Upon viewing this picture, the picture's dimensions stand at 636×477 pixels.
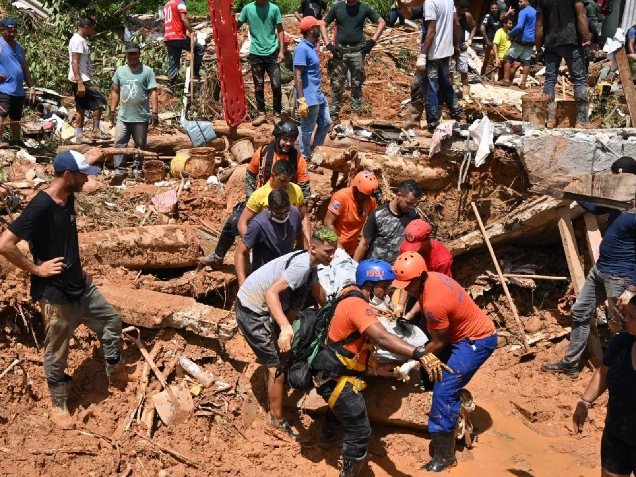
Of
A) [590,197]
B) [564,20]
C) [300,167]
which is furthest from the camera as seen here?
[564,20]

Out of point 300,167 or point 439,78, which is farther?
point 439,78

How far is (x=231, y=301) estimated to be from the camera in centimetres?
794

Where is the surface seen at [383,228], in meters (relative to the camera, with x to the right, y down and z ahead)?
(0.65, -0.10, 6.89)

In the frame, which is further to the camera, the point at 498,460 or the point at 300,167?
the point at 300,167

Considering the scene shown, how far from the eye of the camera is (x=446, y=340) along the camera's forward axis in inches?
222

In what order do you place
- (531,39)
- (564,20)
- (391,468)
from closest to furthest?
(391,468) < (564,20) < (531,39)

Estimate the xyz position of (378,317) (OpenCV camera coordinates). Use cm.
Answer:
(52, 68, 596)

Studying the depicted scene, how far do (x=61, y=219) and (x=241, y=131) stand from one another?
6009 mm

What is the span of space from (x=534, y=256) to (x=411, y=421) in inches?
141

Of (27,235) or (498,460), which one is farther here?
(498,460)

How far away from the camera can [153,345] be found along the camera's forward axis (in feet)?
21.9

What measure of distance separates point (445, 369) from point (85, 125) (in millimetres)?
8780

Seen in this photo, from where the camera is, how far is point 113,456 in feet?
18.4

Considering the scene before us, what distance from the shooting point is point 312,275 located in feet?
18.8

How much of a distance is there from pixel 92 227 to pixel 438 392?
4671 mm

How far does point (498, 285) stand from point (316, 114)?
325cm

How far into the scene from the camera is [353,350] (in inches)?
205

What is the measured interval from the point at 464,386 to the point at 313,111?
15.3ft

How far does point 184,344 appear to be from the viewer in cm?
669

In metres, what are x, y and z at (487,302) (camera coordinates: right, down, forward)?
(2.09, 0.78, 8.53)

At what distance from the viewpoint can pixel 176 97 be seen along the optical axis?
13.1 metres

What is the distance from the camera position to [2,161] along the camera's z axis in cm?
959
